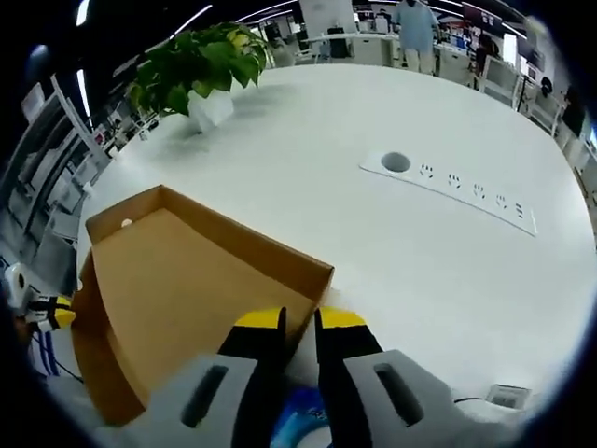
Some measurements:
**Question:** quick q: the spot at (217, 75) farther from cam than the spot at (388, 293)?
**Answer:** yes

**Question:** What's the distance to the spot at (444, 179) from the camera position? Use a full sentence.
**Answer:** In camera coordinates, the spot at (444, 179) has a depth of 20.1cm.

**Question:** Tell me which of the spot at (150, 178) and the spot at (259, 137) is more distant from the lens. Use a full sentence.
**Answer:** Of the spot at (150, 178) and the spot at (259, 137), the camera is farther from the spot at (150, 178).

**Question:** So how far away from us is the spot at (254, 167) in this picture? Use a full sentence.
**Answer:** The distance from the camera to the spot at (254, 167) is 29.1cm.

